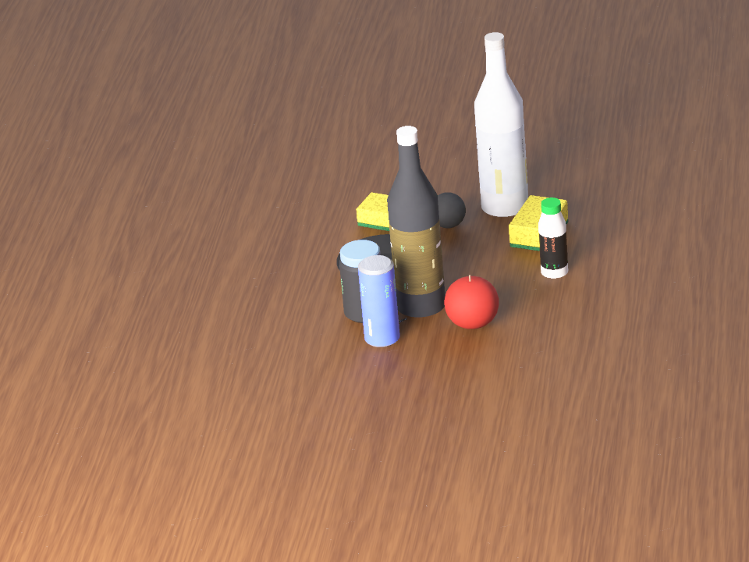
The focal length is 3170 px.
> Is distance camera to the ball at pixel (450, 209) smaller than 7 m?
Yes
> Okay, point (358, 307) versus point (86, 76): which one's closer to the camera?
Point (358, 307)
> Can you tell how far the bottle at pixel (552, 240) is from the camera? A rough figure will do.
4.8 m
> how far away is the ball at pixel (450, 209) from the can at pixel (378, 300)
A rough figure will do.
0.3 m
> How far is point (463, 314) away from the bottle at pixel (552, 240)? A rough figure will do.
0.2 m
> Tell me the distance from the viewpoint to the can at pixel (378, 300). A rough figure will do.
4.7 m
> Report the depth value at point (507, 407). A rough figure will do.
4.6 m
